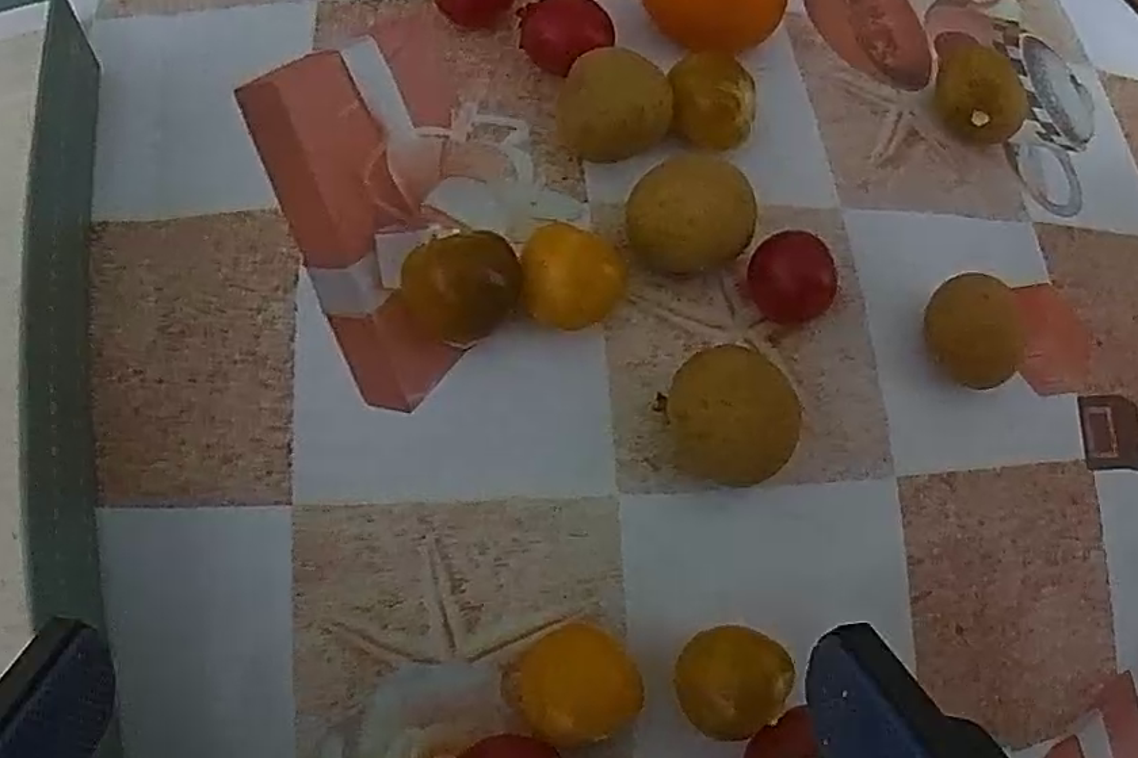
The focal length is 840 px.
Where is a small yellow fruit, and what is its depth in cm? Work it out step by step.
Pixel: (571, 271)
Edge pixels: (523, 276), (626, 276)
Size in pixels = 626 - 523 = 103 px
Actual size ~ 2.0 cm
Depth = focal length * actual size / size in pixels = 840 * 2.0 / 103 = 16.3 cm
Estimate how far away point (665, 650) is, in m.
0.151
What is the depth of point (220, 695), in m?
0.147
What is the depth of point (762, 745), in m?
0.133
